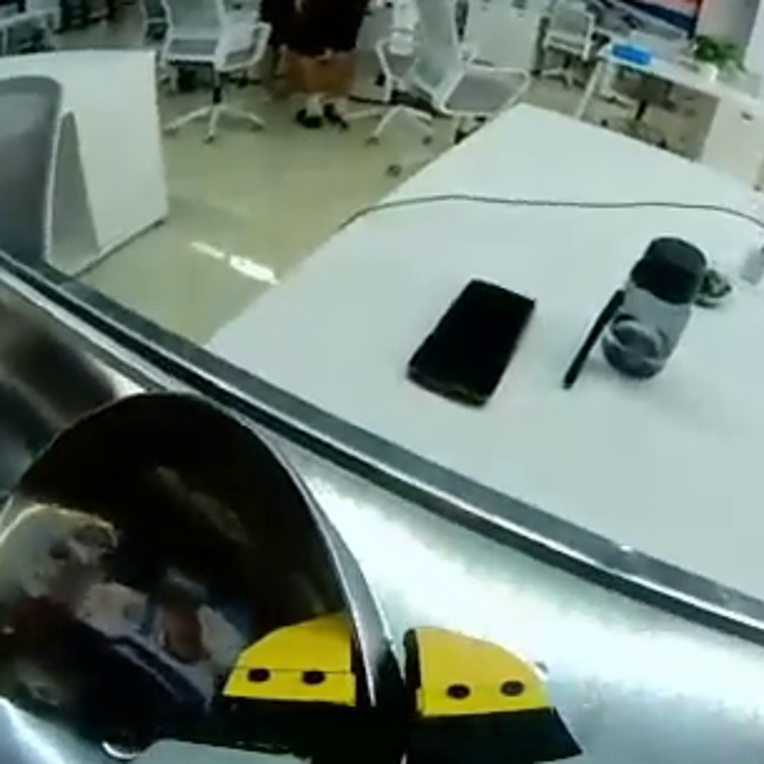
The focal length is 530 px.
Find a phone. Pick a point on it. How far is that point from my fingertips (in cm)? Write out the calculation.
Where the fingertips would meet: pixel (442, 578), depth ≈ 12.8 cm
Phone: pixel (459, 364), depth ≈ 46.0 cm
Ahead = object depth - fingertip depth = 46.0 - 12.8 = 33.2 cm
Right of the fingertips ≈ 4.2 cm
Down from the fingertips ≈ -5.4 cm
Straight-line distance = sqrt(ahead^2 + right^2 + down^2) = sqrt(33.2^2 + 4.2^2 + (-5.4)^2) = 33.9 cm
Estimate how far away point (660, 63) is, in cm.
247.8
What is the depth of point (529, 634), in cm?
25.4
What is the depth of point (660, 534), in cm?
35.2
